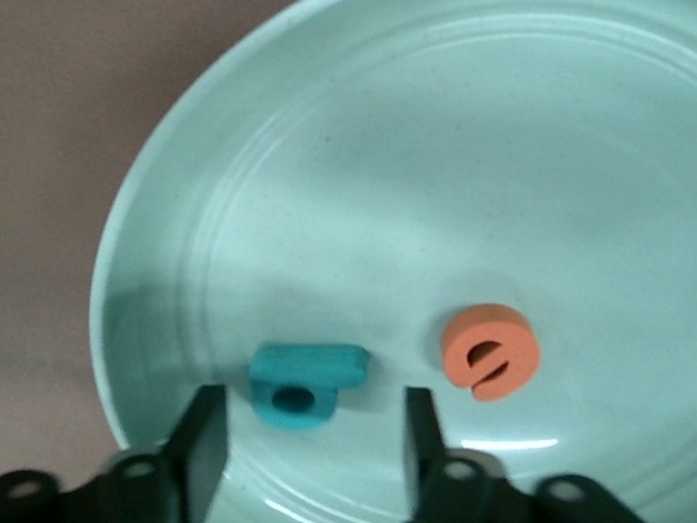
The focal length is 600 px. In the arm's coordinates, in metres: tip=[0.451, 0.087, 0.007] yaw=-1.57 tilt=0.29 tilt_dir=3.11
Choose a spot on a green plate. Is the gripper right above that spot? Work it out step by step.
Green plate: at (633, 63)
Where the gripper would land: (318, 417)
Offset right in the picture ≈ 0.071 m
Offset up in the picture ≈ 0.096 m
Picture right, in the arm's axes = (cos(yaw), sin(yaw)) = (cos(-1.57), sin(-1.57)) = (0.001, -1.000)
Picture up, in the arm's axes = (-sin(yaw), cos(yaw)) = (1.000, 0.001)
Move = offset right · picture right + offset up · picture up = 0.071 · (0.001, -1.000) + 0.096 · (1.000, 0.001) = (0.096, -0.071) m
New position = tip + move = (0.451, 0.087) + (0.096, -0.071) = (0.547, 0.016) m
Length of the move = √(0.096² + (-0.071)²) = 0.119 m
Lined up (within 0.02 m)? 0.119 ≥ 0.02, so no
